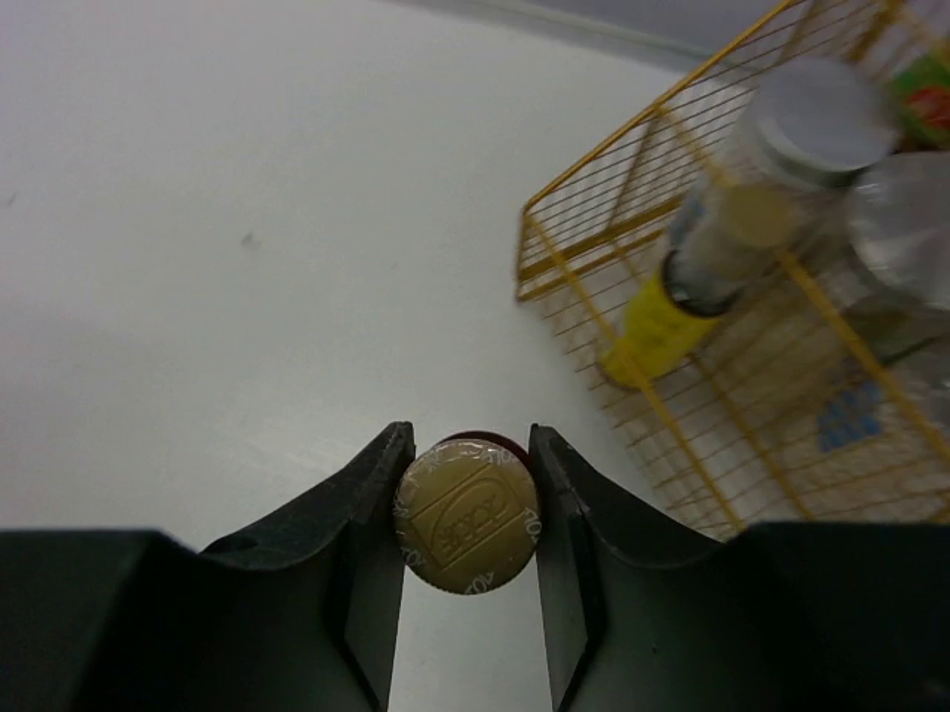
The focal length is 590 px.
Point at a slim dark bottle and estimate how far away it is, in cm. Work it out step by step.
Position in the image: (465, 515)
Opposite edges: (447, 438), (486, 590)
Apparent size = √((486 - 447)² + (590 - 438)²) = 157 px
Actual size ≈ 2.9 cm
Depth = focal length · actual size / apparent size = 590 · 2.9 / 157 = 10.9 cm
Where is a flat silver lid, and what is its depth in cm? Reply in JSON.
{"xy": [809, 111], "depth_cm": 23.1}
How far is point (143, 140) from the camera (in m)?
0.456
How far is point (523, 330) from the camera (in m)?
0.400
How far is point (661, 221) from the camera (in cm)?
42.1
